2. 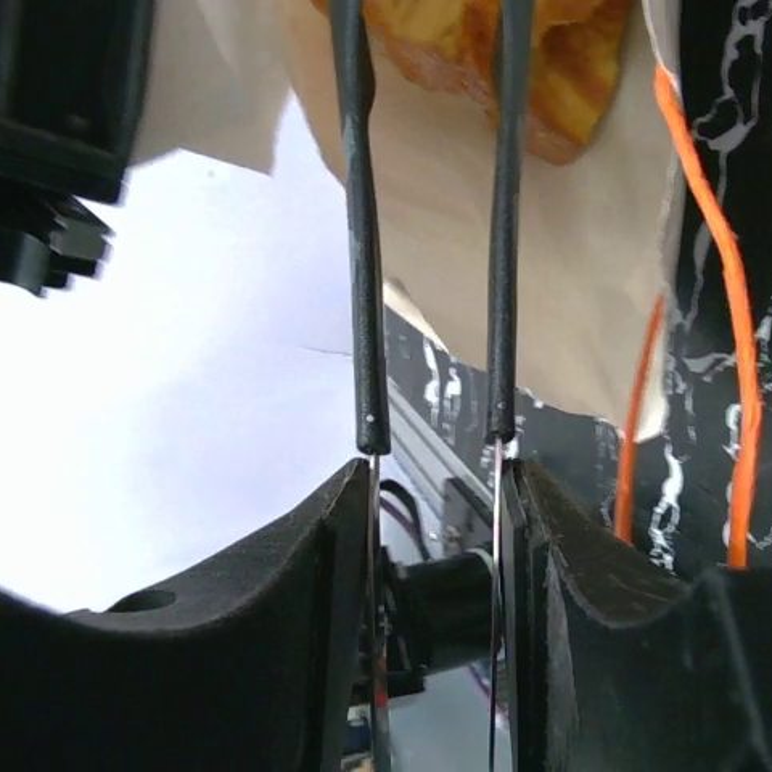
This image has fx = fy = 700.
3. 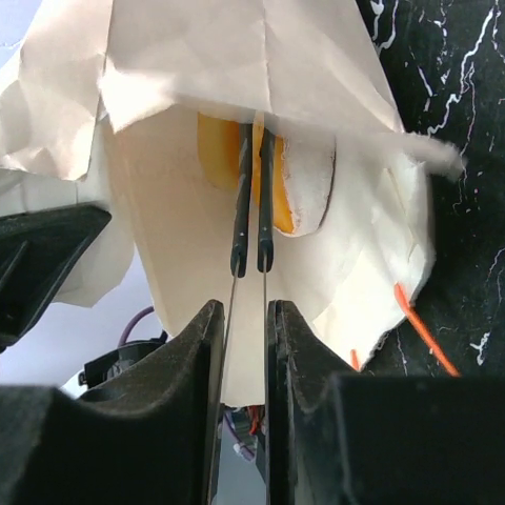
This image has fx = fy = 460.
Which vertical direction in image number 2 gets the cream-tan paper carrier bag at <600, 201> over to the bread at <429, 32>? up
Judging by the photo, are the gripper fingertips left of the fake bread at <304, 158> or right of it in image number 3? left
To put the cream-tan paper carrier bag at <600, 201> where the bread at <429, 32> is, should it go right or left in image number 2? left
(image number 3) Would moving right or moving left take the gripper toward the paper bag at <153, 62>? left
